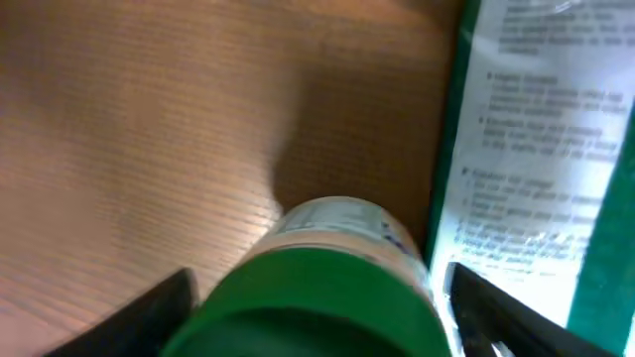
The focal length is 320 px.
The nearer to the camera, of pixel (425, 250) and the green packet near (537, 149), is the green packet near (537, 149).
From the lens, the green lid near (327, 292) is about 6 cm away.
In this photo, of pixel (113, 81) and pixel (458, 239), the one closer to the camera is pixel (458, 239).
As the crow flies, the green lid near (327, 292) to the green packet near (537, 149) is 9 cm.
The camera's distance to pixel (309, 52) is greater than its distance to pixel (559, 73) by 3 cm.
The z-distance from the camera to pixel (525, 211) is 11 cm.
